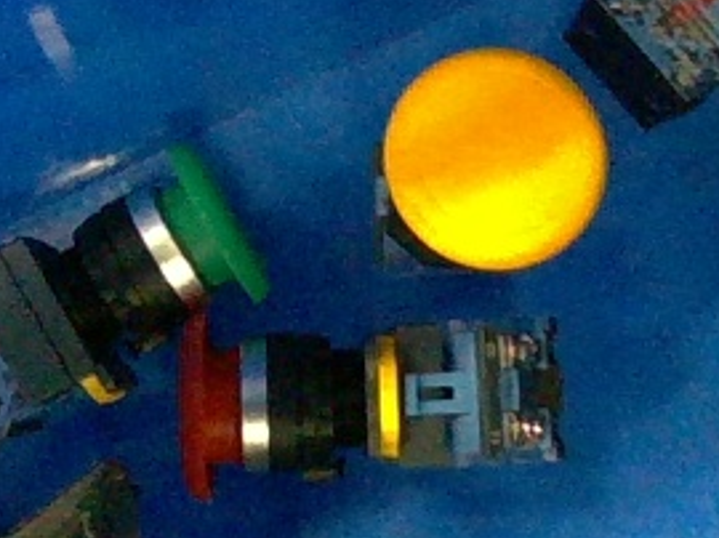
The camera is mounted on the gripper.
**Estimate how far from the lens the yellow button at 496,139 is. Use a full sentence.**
The estimated depth of the yellow button at 496,139 from the camera is 181 millimeters.

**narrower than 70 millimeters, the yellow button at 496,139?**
Yep.

